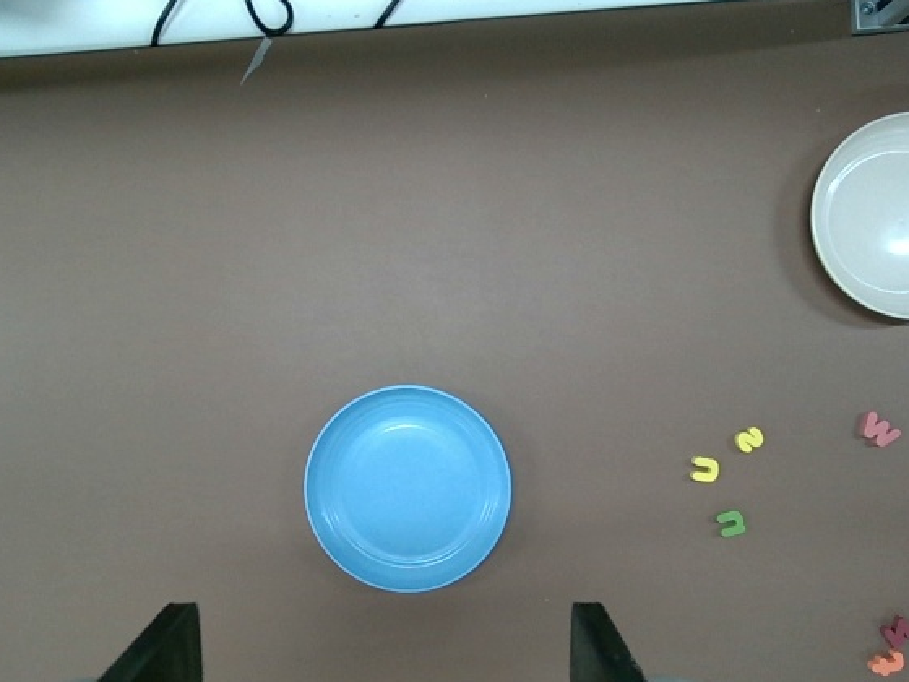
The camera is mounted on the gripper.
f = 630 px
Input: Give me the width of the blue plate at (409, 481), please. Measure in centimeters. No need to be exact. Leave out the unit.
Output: 20
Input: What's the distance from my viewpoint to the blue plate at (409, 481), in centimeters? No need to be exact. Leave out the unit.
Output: 62
